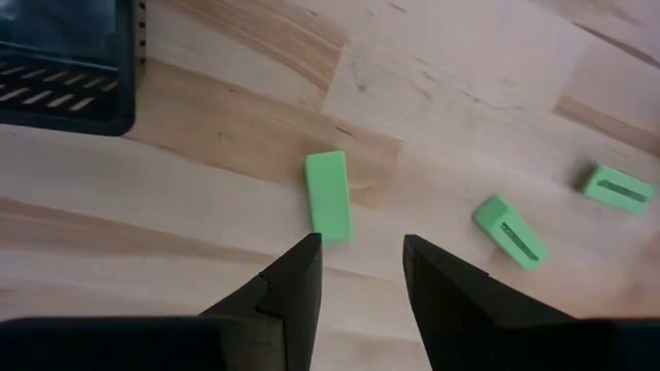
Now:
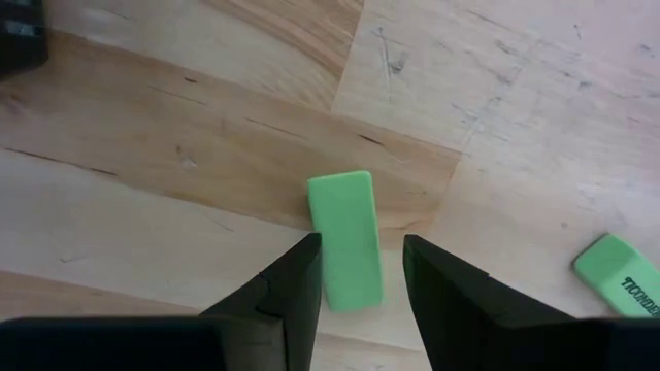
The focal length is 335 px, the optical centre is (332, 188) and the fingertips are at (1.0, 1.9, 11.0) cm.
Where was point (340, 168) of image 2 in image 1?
[325, 149]
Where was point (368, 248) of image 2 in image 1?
[341, 203]
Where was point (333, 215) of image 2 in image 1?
[320, 181]
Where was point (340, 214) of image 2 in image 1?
[325, 178]
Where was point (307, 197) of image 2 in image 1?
[304, 168]
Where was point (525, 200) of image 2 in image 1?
[443, 173]
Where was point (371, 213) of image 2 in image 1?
[344, 180]
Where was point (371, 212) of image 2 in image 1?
[344, 179]
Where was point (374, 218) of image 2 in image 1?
[346, 183]
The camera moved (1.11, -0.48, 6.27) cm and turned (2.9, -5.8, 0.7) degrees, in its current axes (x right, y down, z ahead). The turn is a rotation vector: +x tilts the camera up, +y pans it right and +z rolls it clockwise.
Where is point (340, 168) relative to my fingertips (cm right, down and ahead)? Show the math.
In image 1: (325, 149)
Lens distortion: small
Corrected for the turn = (325, 149) rotated by (-2.9, 5.8, -0.7) degrees = (359, 166)
Shift in x = 359 - 340 = 19 px
Pixels from centre = 359 - 332 = 27 px
Depth = (focal length * move right - pixels from centre * move ahead) / shift = (335 * 1.11 - 27 * 6.27) / 19 = (371.85 - 169.29) / 19 = 202.56 / 19 = 10.7 cm
Right of the camera = (x - centre x) * depth / focal length = (340 - 332) * 10.7 / 335 = 0.3 cm
Down from the camera = (y - centre y) * depth / focal length = (168 - 188) * 10.7 / 335 = -0.6 cm
Offset = (right, down, depth) - fingertips = (0.3, -0.6, 10.7) - (1.0, 1.9, 11.0) = (-0.7, -2.5, -0.3) cm
Is that point where the fingertips would close? no
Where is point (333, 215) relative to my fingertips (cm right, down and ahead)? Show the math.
In image 1: (320, 181)
Lens distortion: small
Corrected for the turn = (320, 181) rotated by (-2.9, 5.8, -0.7) degrees = (354, 198)
Shift in x = 354 - 333 = 21 px
Pixels from centre = 354 - 332 = 22 px
Depth = (focal length * move right - pixels from centre * move ahead) / shift = (335 * 1.11 - 22 * 6.27) / 21 = (371.85 - 137.94) / 21 = 233.91 / 21 = 11.1 cm
Right of the camera = (x - centre x) * depth / focal length = (333 - 332) * 11.1 / 335 = 0.0 cm
Down from the camera = (y - centre y) * depth / focal length = (215 - 188) * 11.1 / 335 = 0.9 cm
Offset = (right, down, depth) - fingertips = (0.0, 0.9, 11.1) - (1.0, 1.9, 11.0) = (-1.0, -1.0, 0.1) cm
Is that point where the fingertips would close? yes
